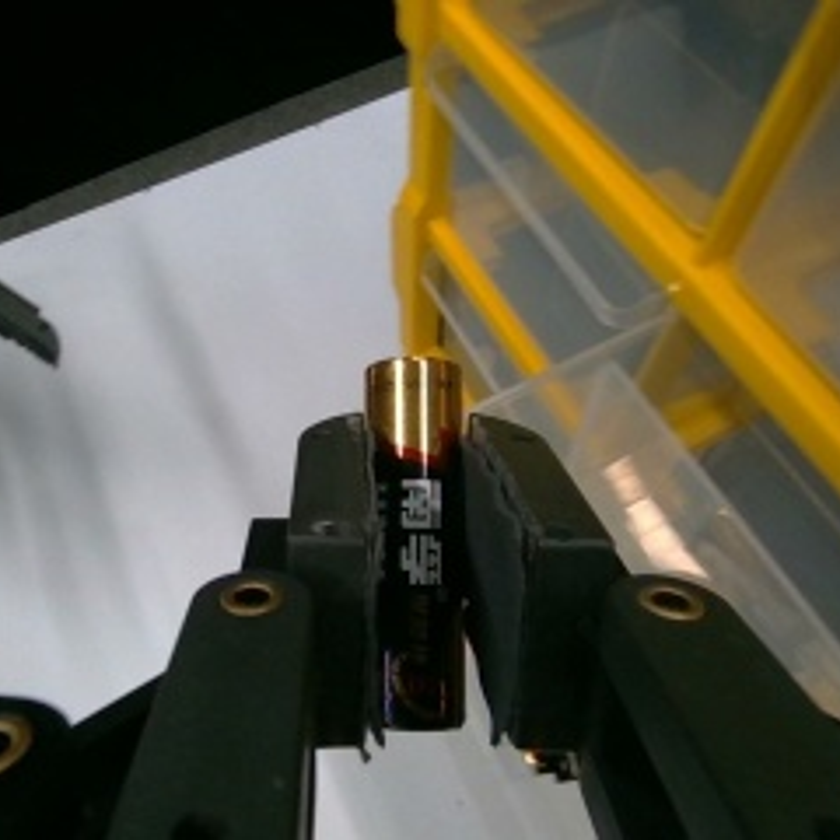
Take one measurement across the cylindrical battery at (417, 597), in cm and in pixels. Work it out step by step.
Real size ≈ 4.6 cm
Edge pixels: (412, 358), (420, 729)
Apparent size = sqrt((420 - 412)^2 + (729 - 358)^2) = 371 px
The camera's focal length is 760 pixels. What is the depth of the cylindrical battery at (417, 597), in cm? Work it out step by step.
Distance from the camera = focal length * real size / apparent size = 760 * 4.6 / 371 = 9.4 cm
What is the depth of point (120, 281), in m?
0.466
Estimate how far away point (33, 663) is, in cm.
35.8
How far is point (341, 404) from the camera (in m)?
0.417
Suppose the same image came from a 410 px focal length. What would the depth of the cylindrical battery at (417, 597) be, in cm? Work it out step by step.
Distance from the camera = focal length * real size / apparent size = 410 * 4.6 / 371 = 5.1 cm
